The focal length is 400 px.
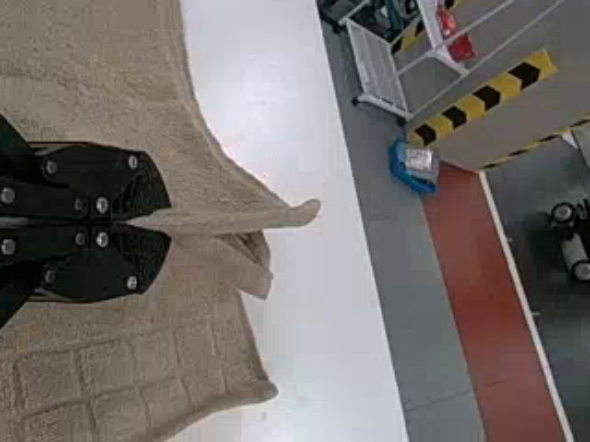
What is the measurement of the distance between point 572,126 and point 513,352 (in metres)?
1.380

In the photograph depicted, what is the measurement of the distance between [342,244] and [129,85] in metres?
0.250

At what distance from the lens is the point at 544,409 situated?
218.9cm

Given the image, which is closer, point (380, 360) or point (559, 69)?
point (380, 360)

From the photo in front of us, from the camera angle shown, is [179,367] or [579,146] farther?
[579,146]

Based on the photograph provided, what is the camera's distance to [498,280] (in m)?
2.419

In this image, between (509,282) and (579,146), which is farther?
(579,146)

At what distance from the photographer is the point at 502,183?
309.6 centimetres

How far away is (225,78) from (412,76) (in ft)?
7.122

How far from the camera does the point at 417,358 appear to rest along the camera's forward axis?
1.686 meters

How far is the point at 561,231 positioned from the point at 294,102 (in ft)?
12.857

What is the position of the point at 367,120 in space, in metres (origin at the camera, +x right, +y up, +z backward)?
(0.396, 0.545, -2.157)

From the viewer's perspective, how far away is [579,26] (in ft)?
5.546

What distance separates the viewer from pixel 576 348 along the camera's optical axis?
2.745 meters

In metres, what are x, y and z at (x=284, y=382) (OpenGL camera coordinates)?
(-0.008, -0.132, -0.328)

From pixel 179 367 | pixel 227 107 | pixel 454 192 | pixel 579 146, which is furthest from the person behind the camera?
pixel 579 146

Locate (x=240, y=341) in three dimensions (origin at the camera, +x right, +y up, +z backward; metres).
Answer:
(-0.041, -0.092, -0.307)

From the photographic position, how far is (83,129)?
278 mm

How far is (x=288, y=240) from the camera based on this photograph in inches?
15.16

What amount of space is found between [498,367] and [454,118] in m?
1.341

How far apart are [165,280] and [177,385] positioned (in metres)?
0.071

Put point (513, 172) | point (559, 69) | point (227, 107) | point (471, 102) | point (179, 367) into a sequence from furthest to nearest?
point (513, 172)
point (471, 102)
point (559, 69)
point (227, 107)
point (179, 367)

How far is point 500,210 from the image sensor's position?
9.353 feet
